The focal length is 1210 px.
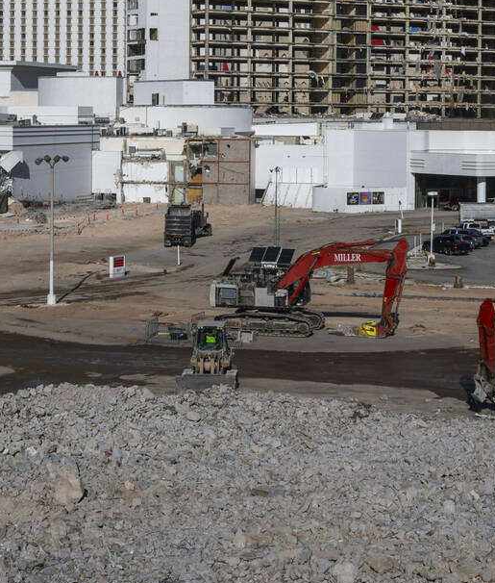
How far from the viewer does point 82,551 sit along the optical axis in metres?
25.2

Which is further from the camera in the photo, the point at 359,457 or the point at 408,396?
the point at 408,396

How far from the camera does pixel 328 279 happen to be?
67.4 meters

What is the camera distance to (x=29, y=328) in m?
54.3

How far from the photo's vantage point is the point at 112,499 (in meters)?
28.2

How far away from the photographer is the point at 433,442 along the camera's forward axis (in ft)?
106

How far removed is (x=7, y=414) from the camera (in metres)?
34.4

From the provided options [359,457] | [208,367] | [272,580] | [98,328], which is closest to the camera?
[272,580]

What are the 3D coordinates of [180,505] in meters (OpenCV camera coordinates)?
(-1.52, 4.84, 27.82)

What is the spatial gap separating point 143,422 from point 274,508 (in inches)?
259

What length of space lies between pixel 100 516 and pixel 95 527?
723mm

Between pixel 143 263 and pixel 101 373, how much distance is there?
1270 inches

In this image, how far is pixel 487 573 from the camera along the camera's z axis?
76.6 ft

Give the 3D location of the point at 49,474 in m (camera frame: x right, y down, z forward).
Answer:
(-4.66, 4.31, 29.07)

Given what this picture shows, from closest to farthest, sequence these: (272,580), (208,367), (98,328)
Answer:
1. (272,580)
2. (208,367)
3. (98,328)

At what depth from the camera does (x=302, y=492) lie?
2856 cm

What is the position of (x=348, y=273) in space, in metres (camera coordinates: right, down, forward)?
(5.75, -1.01, 68.79)

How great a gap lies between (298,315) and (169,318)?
7.41 m

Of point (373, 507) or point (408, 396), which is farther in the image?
point (408, 396)

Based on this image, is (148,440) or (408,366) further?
(408,366)

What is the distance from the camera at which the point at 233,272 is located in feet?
192

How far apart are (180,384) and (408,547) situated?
1484cm

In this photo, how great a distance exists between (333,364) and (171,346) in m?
7.27
